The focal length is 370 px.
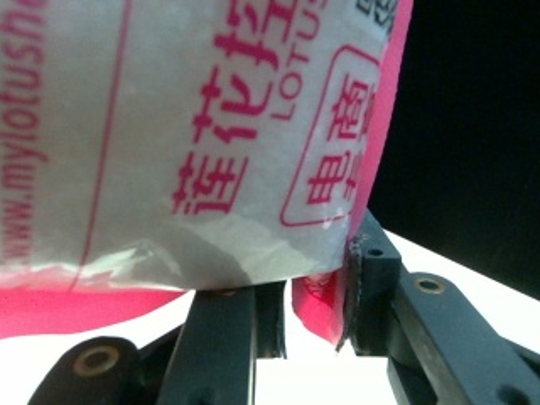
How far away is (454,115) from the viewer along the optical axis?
0.26 meters

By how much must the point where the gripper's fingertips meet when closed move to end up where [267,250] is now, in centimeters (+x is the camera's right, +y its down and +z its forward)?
(-1.2, 0.1, -4.5)

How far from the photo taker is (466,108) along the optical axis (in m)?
0.26

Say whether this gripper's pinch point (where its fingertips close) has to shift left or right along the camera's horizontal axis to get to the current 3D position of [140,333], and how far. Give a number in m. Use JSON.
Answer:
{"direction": "left", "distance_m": 0.072}

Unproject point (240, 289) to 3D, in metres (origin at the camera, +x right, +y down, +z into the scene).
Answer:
(-0.006, 0.017, 0.071)

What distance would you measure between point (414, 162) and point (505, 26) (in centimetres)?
10.6

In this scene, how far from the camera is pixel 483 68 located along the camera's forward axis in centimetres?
24.7

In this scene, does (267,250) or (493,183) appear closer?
(267,250)

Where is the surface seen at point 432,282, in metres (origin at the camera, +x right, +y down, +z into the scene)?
(0.033, 0.016, 0.073)

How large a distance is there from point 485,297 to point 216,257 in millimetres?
244

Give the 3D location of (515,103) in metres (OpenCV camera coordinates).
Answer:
(0.165, -0.066, 0.241)

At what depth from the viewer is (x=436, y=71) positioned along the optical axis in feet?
0.86

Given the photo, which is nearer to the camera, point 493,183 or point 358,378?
point 358,378

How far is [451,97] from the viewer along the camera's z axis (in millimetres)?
260

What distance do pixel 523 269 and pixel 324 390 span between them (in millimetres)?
190

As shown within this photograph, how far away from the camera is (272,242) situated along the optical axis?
0.07 meters

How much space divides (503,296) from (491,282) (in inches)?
0.44

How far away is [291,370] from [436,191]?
0.601 feet

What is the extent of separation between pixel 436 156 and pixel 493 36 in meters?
0.09

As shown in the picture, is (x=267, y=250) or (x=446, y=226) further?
(x=446, y=226)

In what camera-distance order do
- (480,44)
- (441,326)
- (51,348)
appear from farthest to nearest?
(480,44), (51,348), (441,326)

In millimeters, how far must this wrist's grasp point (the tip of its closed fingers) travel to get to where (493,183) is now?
210

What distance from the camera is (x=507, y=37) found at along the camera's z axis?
0.24 m

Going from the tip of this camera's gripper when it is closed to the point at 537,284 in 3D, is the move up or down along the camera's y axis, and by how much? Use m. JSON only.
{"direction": "down", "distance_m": 0.051}

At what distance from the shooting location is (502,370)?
51 millimetres

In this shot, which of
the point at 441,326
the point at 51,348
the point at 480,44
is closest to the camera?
the point at 441,326

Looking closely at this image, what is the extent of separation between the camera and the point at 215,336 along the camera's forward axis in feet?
0.19
